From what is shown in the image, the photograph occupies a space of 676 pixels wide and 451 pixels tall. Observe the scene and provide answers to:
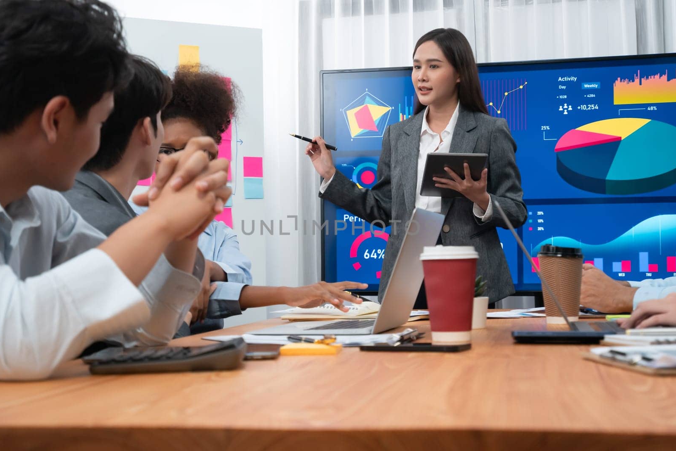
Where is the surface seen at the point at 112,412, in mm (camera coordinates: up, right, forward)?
(-135, -163, 462)

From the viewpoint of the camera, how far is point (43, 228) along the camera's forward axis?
3.00 ft

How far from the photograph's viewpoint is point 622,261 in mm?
3089

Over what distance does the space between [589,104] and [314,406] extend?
3.06 metres

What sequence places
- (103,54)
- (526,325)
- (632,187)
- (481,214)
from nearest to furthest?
(103,54)
(526,325)
(481,214)
(632,187)

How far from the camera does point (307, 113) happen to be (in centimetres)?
373

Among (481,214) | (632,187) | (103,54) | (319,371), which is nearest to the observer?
(319,371)

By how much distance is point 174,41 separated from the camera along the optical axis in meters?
3.19

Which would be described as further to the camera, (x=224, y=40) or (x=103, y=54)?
(x=224, y=40)

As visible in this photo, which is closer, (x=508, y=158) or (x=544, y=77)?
(x=508, y=158)

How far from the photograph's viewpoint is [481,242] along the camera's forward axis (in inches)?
95.6

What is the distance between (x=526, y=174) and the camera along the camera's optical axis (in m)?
3.17

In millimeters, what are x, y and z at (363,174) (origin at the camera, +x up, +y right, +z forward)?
(269, 135, 3367)

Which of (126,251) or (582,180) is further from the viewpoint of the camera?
(582,180)

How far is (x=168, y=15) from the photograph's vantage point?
12.3ft

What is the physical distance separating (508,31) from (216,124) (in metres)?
2.01

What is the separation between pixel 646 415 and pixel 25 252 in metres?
0.79

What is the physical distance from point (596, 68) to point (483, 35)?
69cm

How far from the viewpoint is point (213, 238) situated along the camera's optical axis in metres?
2.25

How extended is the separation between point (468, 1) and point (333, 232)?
1.50 m

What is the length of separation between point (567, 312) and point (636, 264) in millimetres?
2093

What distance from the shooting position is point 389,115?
335 cm

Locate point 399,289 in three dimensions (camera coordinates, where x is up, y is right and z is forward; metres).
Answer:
(-0.11, 0.10, 1.05)
